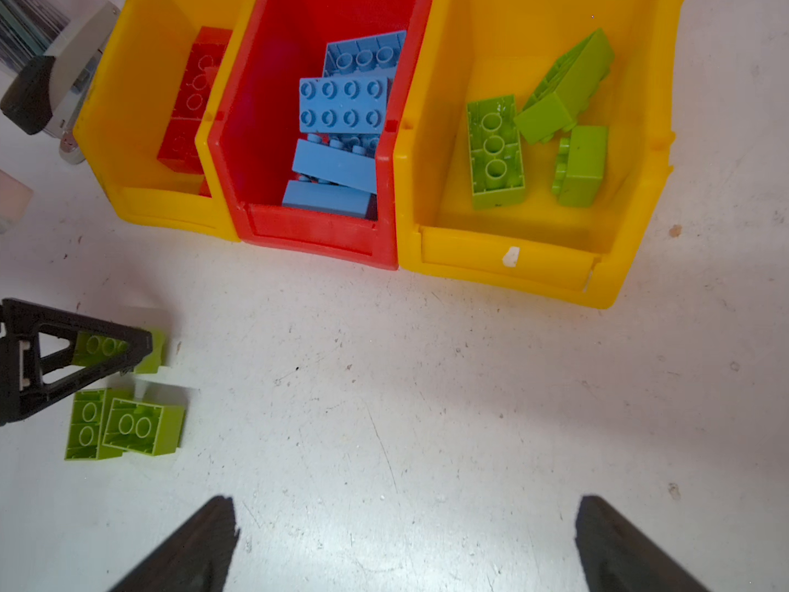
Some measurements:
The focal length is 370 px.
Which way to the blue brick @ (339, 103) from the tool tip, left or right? left
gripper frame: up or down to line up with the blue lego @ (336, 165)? up
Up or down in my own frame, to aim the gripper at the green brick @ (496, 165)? up
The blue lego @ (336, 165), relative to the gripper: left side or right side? left
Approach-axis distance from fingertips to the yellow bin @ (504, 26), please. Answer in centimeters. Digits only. 23.3
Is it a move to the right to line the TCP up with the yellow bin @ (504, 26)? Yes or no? yes
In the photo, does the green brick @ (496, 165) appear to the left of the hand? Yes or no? no
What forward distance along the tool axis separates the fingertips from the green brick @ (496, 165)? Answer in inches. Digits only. 7.2
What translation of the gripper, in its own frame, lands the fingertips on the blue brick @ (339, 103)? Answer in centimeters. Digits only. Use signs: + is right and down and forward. (-3.8, -8.9, 21.3)
